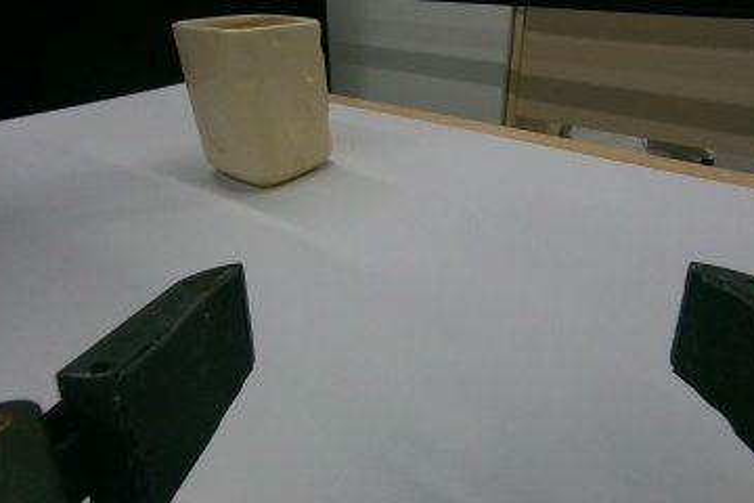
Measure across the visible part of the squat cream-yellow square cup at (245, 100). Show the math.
True size ≈ 9.7 cm
Edge pixels: (193, 107), (326, 90)
Size in the image = √((326 − 193)² + (107 − 90)²) = 134 px
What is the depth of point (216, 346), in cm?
7.8
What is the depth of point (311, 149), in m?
0.351
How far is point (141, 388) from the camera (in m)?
0.060
